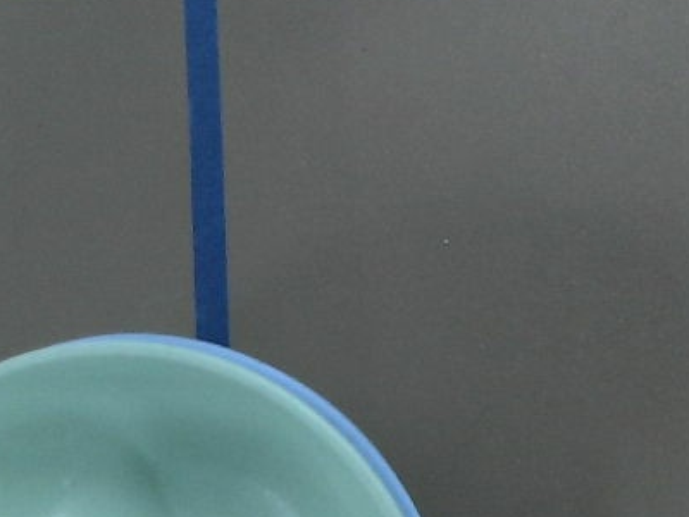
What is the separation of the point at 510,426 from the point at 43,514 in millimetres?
125

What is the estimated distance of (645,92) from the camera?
0.732ft

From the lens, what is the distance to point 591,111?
0.225 meters

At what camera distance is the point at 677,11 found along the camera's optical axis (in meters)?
0.224

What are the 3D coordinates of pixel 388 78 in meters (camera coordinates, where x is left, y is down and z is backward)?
(-0.013, -0.053, -0.234)

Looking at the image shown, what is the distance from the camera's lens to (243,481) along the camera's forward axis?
0.204 metres

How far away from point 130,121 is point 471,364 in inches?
4.94

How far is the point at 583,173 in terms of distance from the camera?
0.224 m

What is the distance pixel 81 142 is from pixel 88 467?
0.100m

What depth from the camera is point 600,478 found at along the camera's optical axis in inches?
8.48

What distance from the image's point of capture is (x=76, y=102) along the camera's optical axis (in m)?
0.248

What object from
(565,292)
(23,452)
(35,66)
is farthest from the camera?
(35,66)

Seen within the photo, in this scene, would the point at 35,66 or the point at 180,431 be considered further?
the point at 35,66

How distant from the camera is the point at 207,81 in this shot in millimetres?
243

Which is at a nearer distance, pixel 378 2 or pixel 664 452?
pixel 664 452

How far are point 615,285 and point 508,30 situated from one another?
0.079 m

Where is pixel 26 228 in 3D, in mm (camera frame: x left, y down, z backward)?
(97, -9, -247)

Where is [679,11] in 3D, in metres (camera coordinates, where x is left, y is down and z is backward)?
(-0.095, -0.070, -0.224)

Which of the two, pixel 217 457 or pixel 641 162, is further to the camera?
pixel 641 162

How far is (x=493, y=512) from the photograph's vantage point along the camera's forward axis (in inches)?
8.60

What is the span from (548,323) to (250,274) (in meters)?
0.087

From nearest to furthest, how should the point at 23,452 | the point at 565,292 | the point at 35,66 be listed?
the point at 23,452 < the point at 565,292 < the point at 35,66

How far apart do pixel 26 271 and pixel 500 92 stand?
0.152m
